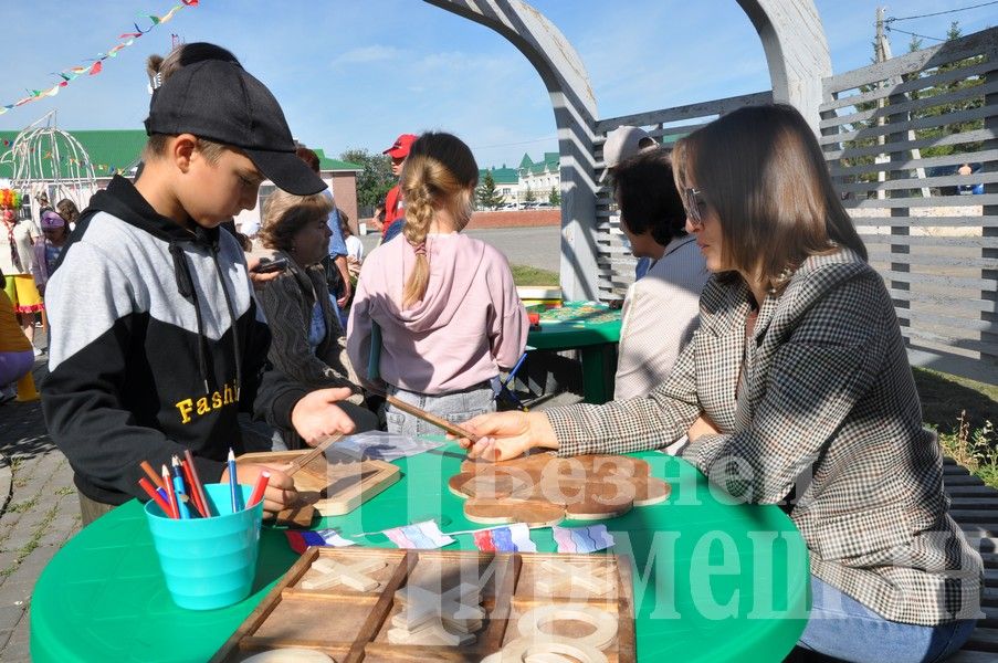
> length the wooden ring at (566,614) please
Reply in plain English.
0.09 meters or so.
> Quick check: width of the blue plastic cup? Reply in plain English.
It measures about 0.12 meters.
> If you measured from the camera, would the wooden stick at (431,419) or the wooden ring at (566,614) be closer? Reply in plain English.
That would be the wooden ring.
